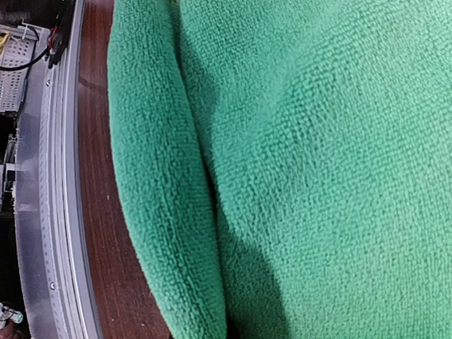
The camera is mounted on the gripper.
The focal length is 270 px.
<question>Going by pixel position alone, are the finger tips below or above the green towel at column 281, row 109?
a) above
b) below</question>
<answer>b</answer>
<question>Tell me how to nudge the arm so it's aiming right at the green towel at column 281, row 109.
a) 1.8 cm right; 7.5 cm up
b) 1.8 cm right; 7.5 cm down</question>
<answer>a</answer>
